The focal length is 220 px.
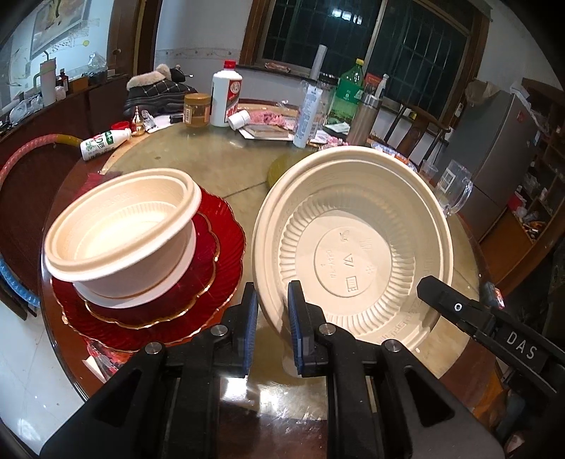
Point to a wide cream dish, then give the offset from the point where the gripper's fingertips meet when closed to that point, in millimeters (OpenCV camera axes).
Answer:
[353, 247], offset (64, -23, 31)

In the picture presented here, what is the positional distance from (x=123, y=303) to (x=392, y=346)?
6.55 inches

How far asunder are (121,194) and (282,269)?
0.604 ft

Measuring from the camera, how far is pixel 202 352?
0.065m

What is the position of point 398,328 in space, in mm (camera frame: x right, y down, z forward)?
(92, 70, 129)

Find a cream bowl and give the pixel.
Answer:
(124, 244)

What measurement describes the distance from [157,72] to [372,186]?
715mm

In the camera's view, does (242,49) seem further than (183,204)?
Yes

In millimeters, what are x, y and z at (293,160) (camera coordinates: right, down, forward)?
(48, -161, 469)

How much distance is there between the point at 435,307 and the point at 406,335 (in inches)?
1.12

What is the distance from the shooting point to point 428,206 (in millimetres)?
134

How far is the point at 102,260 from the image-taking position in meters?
0.094

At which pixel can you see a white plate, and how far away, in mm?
[141,297], 136 mm

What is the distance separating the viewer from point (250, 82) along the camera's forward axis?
1401 millimetres

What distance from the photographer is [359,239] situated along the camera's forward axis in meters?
0.164

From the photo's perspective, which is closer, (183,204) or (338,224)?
(183,204)

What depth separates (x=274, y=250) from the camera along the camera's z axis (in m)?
0.126

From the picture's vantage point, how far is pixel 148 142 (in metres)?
0.437

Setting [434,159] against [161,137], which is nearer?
[161,137]

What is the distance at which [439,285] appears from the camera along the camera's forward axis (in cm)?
11.2
